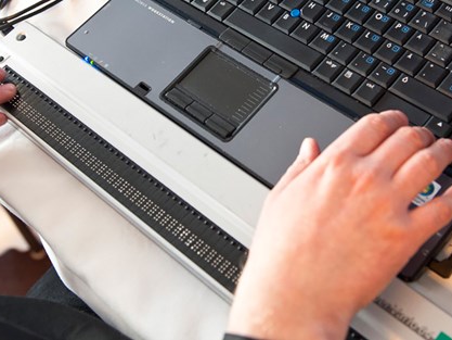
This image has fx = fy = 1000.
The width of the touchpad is 7.1 cm.
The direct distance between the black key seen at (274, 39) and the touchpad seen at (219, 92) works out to 6.9 cm.
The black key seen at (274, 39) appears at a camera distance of 87.6 cm.
